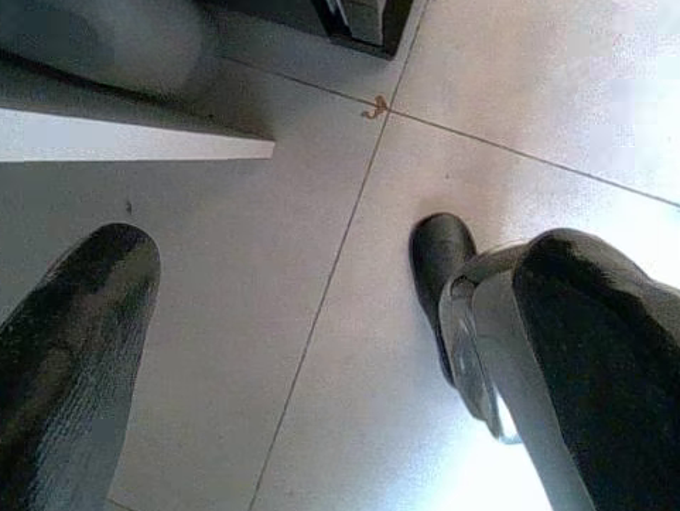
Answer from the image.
Pixel <184, 55> and pixel <313, 239>: which one is nearer to the camera?
pixel <184, 55>

Give me the range from the camera to pixel <284, 194>. Answer in millimeters.
about 640mm

Which one is more in the foreground, pixel <88, 10> or pixel <635, 310>?
pixel <635, 310>

Find the distance between pixel <641, 65> and the camera. Answer in millimeters.
about 602mm

Let me check the distance from pixel <88, 10> to pixel <184, 55>. Answer in millimeters.
about 125mm

How far off is pixel <547, 198> from whoever took this picture, in millimeters?
about 626mm

Any idea how far pixel <547, 198> is from pixel <313, 239>, in millimeters?
about 255mm

Judging from the image, how far is pixel <641, 65> from pixel <635, 310>, in millimeters?
about 626mm

